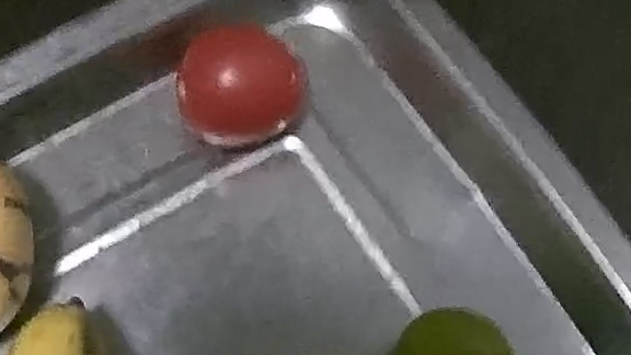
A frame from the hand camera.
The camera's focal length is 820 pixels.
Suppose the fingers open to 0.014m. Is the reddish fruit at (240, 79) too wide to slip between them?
Yes

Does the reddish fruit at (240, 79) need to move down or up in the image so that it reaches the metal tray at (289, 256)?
Down

